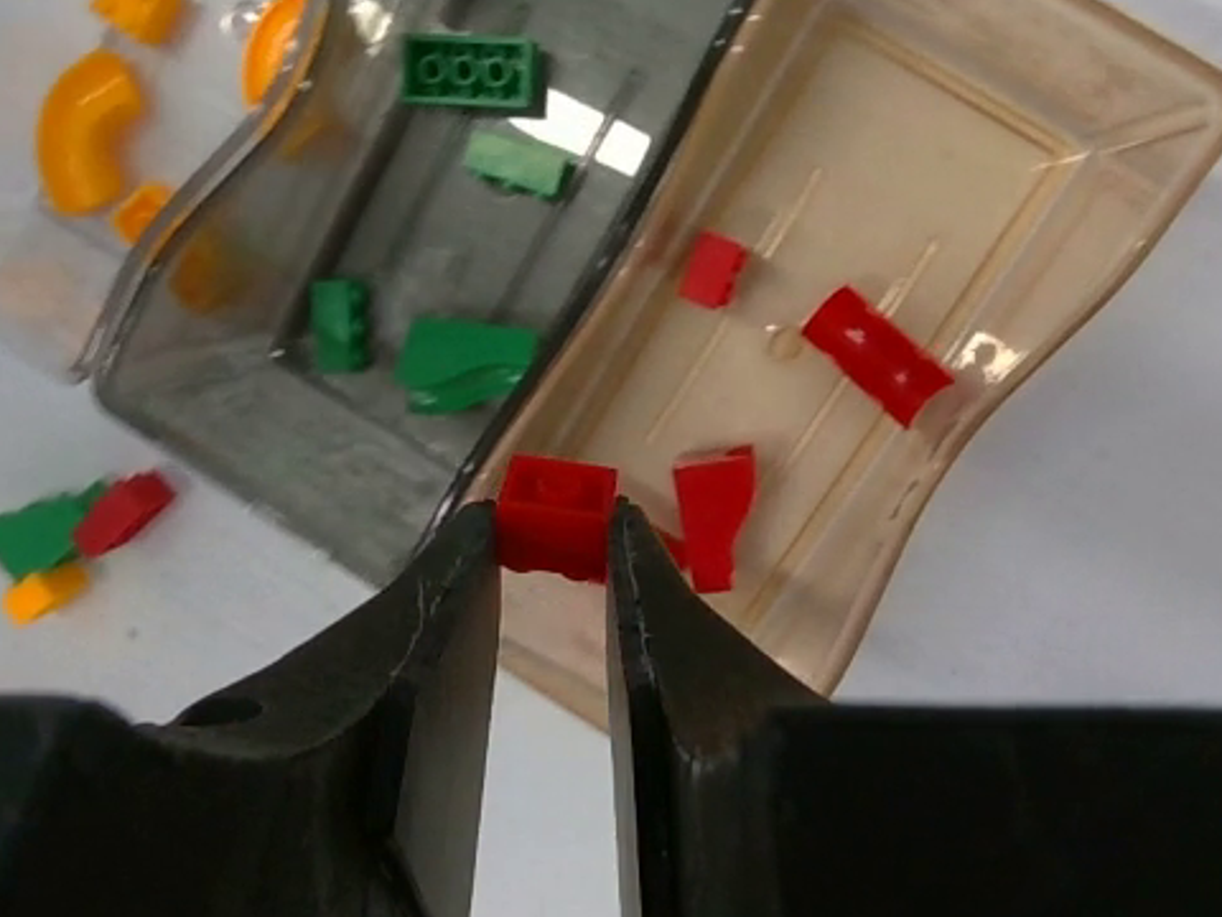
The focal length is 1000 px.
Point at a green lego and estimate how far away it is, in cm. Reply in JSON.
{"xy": [451, 72], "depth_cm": 23.6}
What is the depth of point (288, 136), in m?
0.222
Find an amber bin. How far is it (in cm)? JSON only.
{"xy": [933, 128], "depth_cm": 23.1}
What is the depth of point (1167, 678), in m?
0.242
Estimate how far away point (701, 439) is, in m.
0.251
